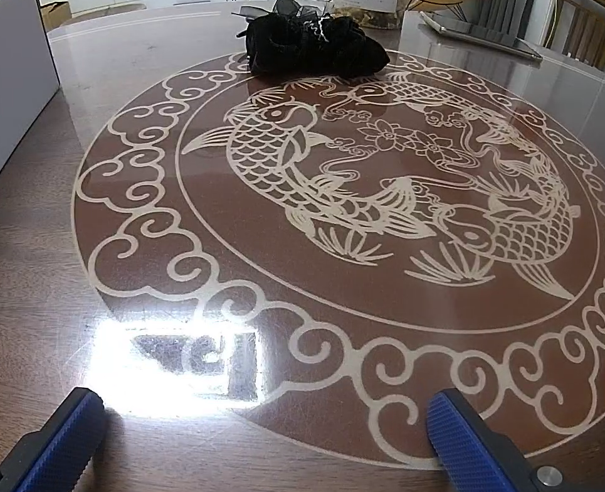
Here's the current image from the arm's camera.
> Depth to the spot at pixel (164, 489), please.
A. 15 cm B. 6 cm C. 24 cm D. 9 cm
D. 9 cm
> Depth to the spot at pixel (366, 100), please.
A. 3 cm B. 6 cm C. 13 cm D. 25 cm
D. 25 cm
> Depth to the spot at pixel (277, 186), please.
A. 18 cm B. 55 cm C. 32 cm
A. 18 cm
